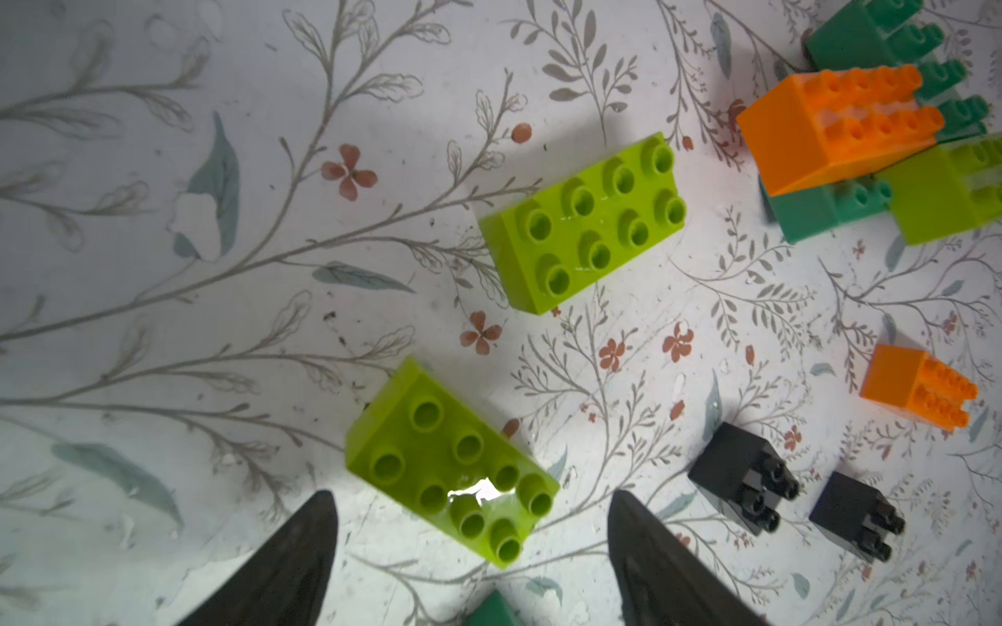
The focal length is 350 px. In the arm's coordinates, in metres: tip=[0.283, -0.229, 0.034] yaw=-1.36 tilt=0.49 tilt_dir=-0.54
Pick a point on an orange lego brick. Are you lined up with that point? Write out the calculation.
Orange lego brick: at (836, 124)
Going straight down, the gripper lands at: (469, 493)
Error right in the picture ~ 0.119 m
Error up in the picture ~ 0.102 m
Picture right, in the arm's axes = (cos(yaw), sin(yaw)) = (cos(-1.36), sin(-1.36)) = (0.209, -0.978)
Picture up, in the arm's axes = (-sin(yaw), cos(yaw)) = (0.978, 0.209)
Move = error right * picture right + error up * picture up = 0.119 * (0.209, -0.978) + 0.102 * (0.978, 0.209) = (0.125, -0.095) m
Goal = tip + move = (0.283, -0.229) + (0.125, -0.095) = (0.408, -0.324) m
Length of the move = sqrt(0.125**2 + (-0.095)**2) = 0.157 m
Lined up (within 0.02 m)? 0.157 >= 0.02, so no
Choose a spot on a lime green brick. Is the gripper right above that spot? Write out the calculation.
Lime green brick: at (422, 450)
Going straight down, the gripper lands at: (469, 493)
Error right in the picture ~ -0.013 m
Error up in the picture ~ 0.014 m
Picture right, in the arm's axes = (cos(yaw), sin(yaw)) = (cos(-1.36), sin(-1.36)) = (0.209, -0.978)
Picture up, in the arm's axes = (-sin(yaw), cos(yaw)) = (0.978, 0.209)
Move = error right * picture right + error up * picture up = -0.013 * (0.209, -0.978) + 0.014 * (0.978, 0.209) = (0.011, 0.016) m
Goal = tip + move = (0.283, -0.229) + (0.011, 0.016) = (0.294, -0.213) m
Length of the move = sqrt(0.011**2 + 0.016**2) = 0.019 m
Lined up (within 0.02 m)? 0.019 < 0.02, so yes
